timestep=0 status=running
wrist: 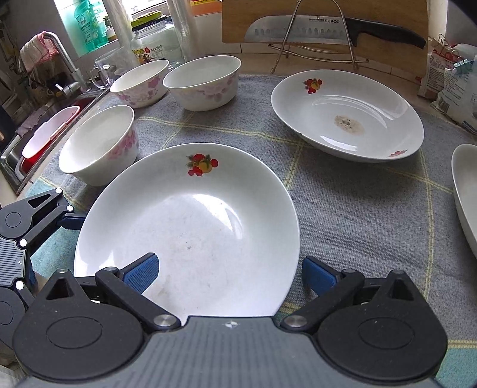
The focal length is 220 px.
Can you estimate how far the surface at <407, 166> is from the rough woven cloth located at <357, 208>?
approximately 92 millimetres

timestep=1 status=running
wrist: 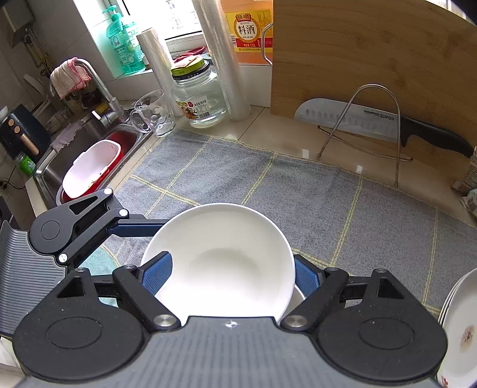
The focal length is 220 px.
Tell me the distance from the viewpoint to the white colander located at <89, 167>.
approximately 582 millimetres

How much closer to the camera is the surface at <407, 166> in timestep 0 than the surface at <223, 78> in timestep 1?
206 millimetres

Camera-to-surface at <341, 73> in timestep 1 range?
approximately 247 millimetres

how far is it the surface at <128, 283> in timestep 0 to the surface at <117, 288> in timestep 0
approximately 27 millimetres

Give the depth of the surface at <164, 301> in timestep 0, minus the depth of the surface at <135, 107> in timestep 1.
-288 millimetres

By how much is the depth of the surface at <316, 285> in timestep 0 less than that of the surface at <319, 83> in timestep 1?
167 millimetres

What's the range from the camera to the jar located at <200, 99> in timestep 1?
approximately 409 millimetres

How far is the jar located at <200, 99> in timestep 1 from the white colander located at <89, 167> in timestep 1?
approximately 424 millimetres

